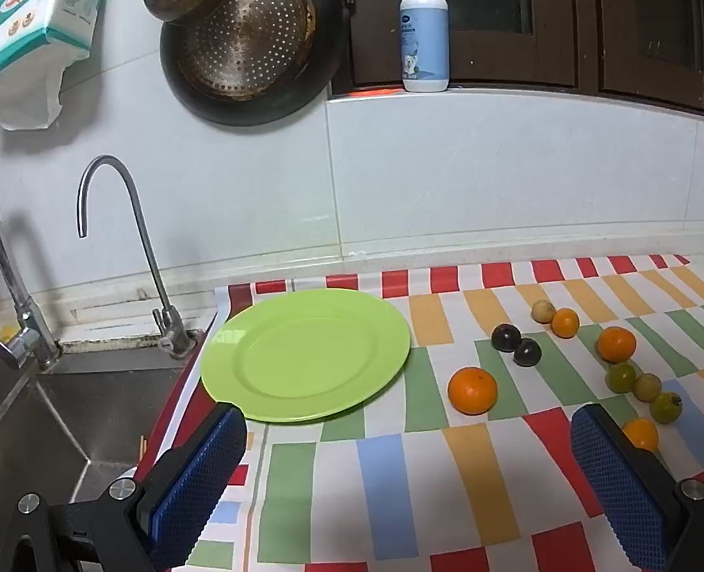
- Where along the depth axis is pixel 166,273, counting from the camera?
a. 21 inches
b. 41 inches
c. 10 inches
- a
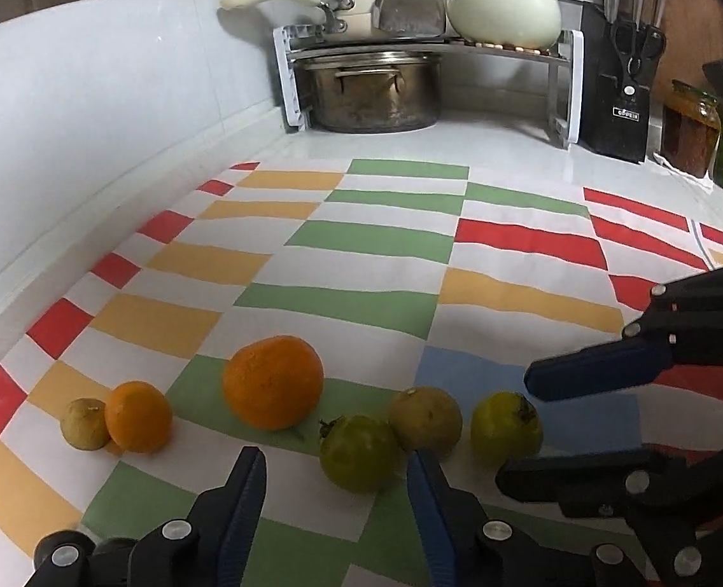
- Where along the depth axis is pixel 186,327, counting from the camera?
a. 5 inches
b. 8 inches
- b
